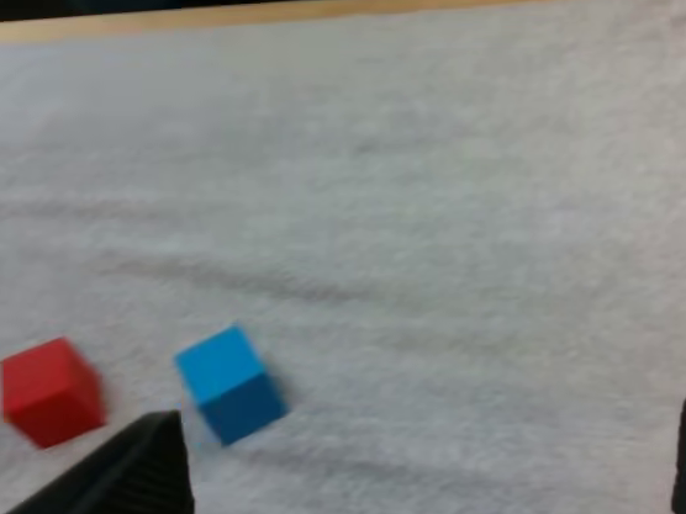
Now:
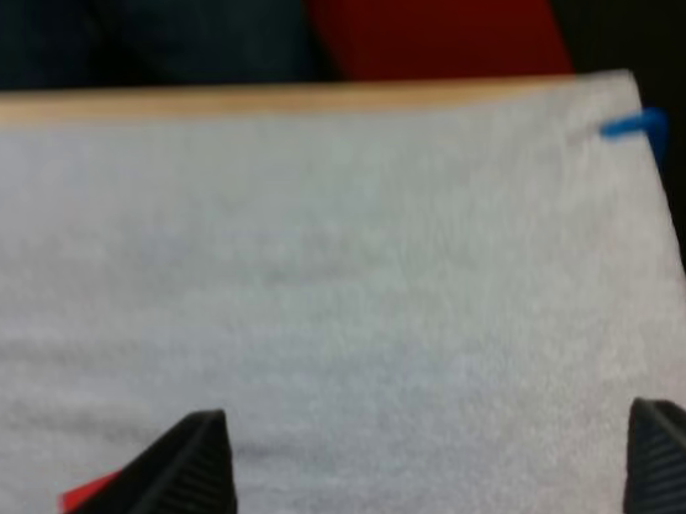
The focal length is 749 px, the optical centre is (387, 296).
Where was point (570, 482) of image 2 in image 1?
[676, 325]
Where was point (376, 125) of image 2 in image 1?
[470, 15]
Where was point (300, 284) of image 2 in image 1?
[388, 153]
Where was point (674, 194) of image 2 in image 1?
out of view
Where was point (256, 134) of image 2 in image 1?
[347, 29]
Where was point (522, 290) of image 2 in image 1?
[624, 154]
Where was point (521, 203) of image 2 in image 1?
[623, 78]
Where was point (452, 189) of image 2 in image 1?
[549, 68]
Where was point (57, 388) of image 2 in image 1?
[147, 241]
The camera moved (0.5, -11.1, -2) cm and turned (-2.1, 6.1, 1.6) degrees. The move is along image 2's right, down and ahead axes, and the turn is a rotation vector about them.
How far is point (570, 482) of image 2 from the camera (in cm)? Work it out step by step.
Same point in image 1: (676, 325)
Lens distortion: small
Without the rotation = (676, 325) rotated by (2.1, -6.1, -1.6) degrees = (588, 290)
Shift in y = 290 − 482 = -192 px
Pixels from centre = 290 − 296 = -6 px
Depth = (focal length × move down − pixels from centre × move ahead) / shift = (749 × (-11.1) − (-6) × (-2)) / (-192) = (-8313.9 − 12) / (-192) = -8325.9 / (-192) = 43.4 cm
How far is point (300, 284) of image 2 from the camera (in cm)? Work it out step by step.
Same point in image 1: (388, 153)
Lens distortion: small
Without the rotation = (388, 153) rotated by (2.1, -6.1, -1.6) degrees = (303, 125)
Shift in y = 125 − 284 = -159 px
Pixels from centre = 125 − 296 = -171 px
Depth = (focal length × move down − pixels from centre × move ahead) / shift = (749 × (-11.1) − (-171) × (-2)) / (-159) = (-8313.9 − 342) / (-159) = -8655.9 / (-159) = 54.4 cm
